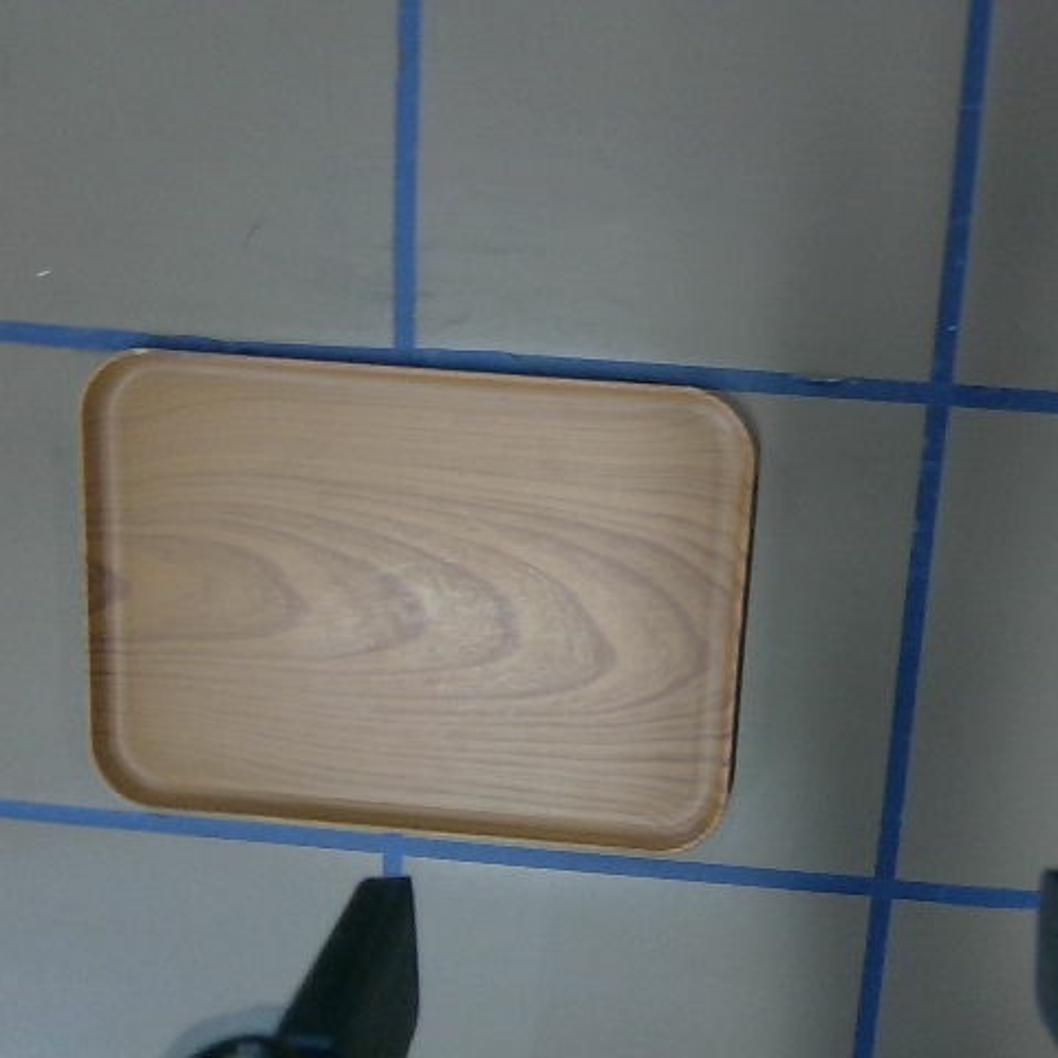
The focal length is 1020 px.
**Determine the physical width of the tray seen at (397, 596). [inches] A rough figure will do.**
12 in

**The tray seen at (397, 596) is how far from the camera? [inches] A rough figure will do.**
19 in

